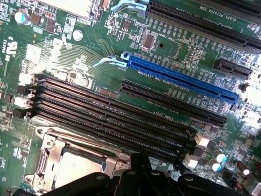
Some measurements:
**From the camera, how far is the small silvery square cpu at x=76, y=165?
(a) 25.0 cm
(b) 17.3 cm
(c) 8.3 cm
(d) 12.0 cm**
b

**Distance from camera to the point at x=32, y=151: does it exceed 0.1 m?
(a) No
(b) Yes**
b

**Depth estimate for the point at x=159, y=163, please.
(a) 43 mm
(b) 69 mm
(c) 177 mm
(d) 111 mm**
c

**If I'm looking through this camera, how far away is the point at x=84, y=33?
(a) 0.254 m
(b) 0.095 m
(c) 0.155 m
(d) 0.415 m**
c

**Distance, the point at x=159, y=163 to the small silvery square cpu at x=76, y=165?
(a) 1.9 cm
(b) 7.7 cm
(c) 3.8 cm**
b

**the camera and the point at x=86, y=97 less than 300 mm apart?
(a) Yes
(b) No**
a

